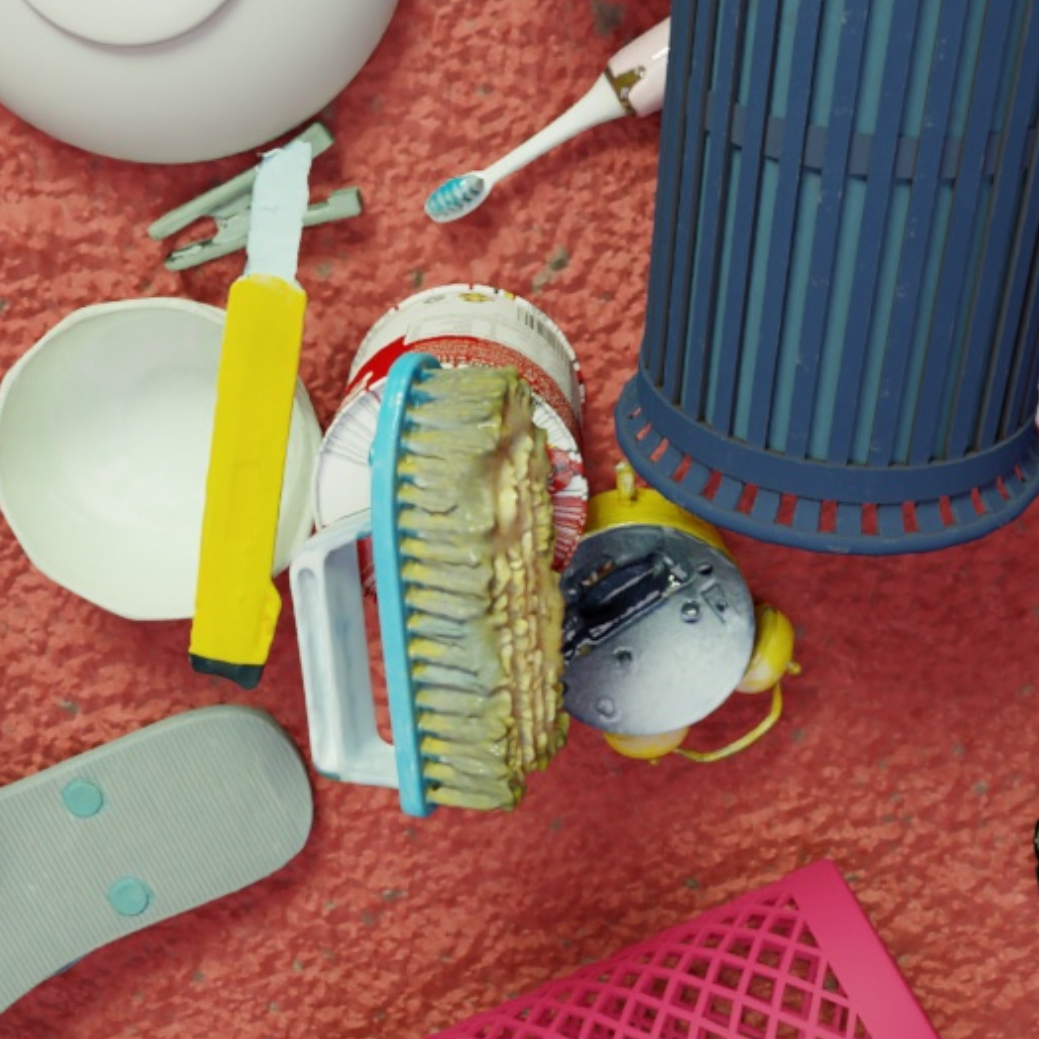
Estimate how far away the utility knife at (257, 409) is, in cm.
60.6
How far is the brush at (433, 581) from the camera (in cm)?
54.1
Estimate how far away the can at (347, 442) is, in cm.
61.7
